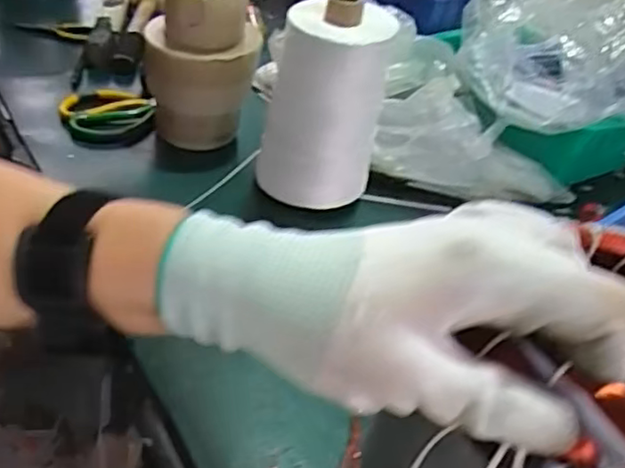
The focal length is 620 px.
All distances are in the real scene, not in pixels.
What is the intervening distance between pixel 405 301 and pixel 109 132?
1.803 feet

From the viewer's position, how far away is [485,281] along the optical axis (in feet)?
0.715

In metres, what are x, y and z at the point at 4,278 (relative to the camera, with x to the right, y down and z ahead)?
(-0.135, 0.019, 0.252)

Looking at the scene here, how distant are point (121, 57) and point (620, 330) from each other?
712 millimetres

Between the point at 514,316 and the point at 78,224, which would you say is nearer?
the point at 514,316

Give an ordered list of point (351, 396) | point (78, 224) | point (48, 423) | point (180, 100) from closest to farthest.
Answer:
point (351, 396), point (78, 224), point (180, 100), point (48, 423)

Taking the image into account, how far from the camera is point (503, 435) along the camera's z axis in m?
0.217

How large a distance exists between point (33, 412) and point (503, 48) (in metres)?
0.757

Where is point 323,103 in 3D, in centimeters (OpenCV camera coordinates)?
(0.3, -10.6, 56.9)

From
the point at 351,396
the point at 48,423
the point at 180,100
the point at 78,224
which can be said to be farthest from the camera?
the point at 48,423

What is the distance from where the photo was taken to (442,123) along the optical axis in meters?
0.622

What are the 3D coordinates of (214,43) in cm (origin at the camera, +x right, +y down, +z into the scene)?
(-10.0, -17.9, 62.7)

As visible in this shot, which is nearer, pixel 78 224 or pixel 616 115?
pixel 78 224

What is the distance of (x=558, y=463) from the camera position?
231 millimetres

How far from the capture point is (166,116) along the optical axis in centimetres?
65.5

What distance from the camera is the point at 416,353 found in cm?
20.7

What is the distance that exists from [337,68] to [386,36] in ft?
0.139

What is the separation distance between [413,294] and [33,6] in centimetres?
101.6

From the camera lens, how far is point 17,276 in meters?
0.251

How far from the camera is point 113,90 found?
2.452 ft

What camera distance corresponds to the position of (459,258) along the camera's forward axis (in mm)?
220

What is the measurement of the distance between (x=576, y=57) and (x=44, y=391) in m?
0.755

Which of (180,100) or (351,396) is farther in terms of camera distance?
(180,100)
